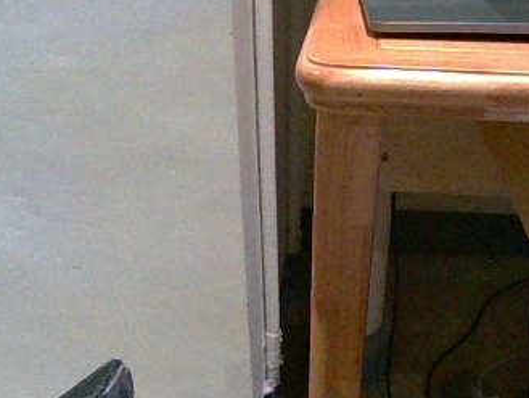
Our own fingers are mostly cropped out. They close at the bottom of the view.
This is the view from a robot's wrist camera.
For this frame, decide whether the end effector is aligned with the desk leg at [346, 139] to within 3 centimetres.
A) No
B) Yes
A
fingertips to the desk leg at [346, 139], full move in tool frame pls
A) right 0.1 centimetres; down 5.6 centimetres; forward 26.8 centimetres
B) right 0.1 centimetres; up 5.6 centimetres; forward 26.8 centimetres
A
